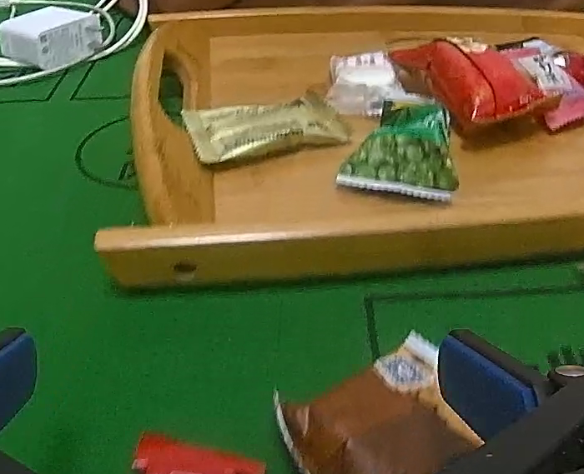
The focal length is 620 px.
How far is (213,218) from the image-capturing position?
0.26 m

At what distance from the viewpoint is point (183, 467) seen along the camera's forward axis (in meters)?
0.16

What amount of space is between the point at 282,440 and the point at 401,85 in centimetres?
21.0

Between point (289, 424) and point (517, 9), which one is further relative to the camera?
point (517, 9)

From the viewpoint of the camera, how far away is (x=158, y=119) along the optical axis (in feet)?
0.89

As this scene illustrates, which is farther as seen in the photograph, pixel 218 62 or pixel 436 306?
pixel 218 62

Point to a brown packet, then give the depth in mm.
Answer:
(380, 429), 170 mm

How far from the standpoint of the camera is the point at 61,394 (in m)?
0.20

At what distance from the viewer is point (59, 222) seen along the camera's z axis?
27.1cm

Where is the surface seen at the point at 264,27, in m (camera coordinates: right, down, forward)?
(-0.019, -0.147, 0.420)

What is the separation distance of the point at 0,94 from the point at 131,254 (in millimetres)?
231

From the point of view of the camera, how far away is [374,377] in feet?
0.64

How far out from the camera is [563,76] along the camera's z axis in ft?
1.08

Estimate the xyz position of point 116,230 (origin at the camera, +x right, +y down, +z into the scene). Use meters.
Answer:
(-0.064, -0.002, 0.222)

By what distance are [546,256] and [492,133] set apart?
0.289 feet

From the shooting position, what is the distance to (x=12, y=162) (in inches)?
12.28

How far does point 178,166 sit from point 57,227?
0.06 metres

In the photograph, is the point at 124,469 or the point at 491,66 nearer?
the point at 124,469
